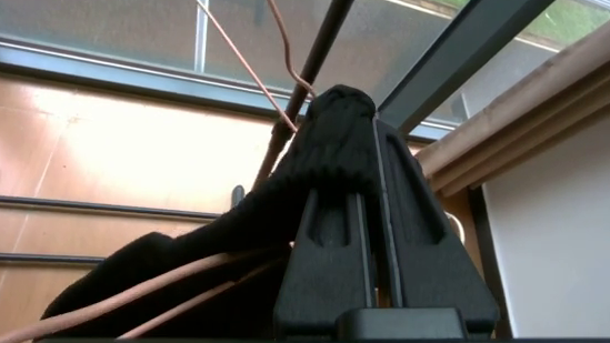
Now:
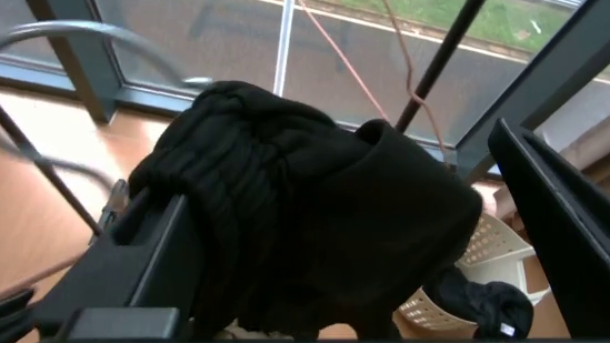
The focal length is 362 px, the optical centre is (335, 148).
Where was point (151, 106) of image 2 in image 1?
[16, 64]
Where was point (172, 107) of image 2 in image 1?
[44, 66]
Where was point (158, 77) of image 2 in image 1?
[25, 29]
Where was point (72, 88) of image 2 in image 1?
out of view
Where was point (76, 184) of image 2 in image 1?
out of view
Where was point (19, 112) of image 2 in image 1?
out of view
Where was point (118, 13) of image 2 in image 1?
out of view
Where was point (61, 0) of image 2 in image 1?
out of view
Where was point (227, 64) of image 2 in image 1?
[113, 17]
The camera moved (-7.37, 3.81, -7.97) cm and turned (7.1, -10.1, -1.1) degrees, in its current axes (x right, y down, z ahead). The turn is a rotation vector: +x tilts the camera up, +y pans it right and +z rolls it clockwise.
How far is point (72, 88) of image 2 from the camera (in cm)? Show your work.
In image 1: out of view, so can't triangulate
Estimated depth ≈ 139.7 cm
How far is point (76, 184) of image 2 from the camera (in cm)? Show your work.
In image 1: out of view, so can't triangulate
Estimated depth ≈ 125.8 cm
